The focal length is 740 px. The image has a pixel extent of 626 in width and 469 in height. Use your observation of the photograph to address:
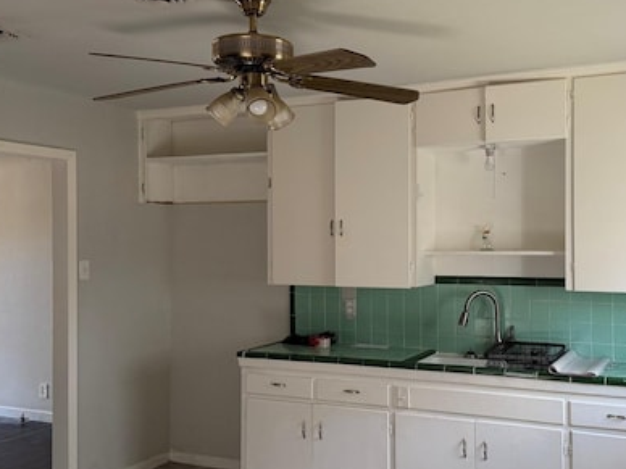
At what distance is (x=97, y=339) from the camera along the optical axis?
4555 millimetres

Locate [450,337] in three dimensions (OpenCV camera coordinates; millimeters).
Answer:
(797, 596, 4206)

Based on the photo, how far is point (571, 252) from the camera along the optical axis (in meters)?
3.55

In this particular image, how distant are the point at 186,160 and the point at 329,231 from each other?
120 cm

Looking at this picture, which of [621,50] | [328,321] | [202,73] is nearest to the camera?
[621,50]

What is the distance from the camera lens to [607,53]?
10.8ft

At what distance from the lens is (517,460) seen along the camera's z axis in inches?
136

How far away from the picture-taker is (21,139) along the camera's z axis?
410 centimetres

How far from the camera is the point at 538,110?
362 cm

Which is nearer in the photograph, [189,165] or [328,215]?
[328,215]

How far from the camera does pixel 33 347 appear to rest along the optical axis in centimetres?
647

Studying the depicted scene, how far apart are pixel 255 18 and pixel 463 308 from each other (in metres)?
2.19

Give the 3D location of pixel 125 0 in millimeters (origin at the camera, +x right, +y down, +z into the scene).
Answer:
(-660, -826, 2662)

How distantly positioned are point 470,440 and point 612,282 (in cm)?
103

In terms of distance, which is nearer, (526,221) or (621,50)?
(621,50)

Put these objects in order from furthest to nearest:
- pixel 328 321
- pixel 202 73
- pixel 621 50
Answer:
pixel 328 321 > pixel 202 73 > pixel 621 50

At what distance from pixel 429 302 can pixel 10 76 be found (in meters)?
2.57

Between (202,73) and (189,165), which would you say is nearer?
(202,73)

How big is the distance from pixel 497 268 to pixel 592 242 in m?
0.68

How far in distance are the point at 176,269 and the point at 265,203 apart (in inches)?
32.8

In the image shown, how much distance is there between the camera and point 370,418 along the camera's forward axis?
12.6ft

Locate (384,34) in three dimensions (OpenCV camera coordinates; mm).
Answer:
(298, -825, 3028)

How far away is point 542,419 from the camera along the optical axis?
11.2 ft
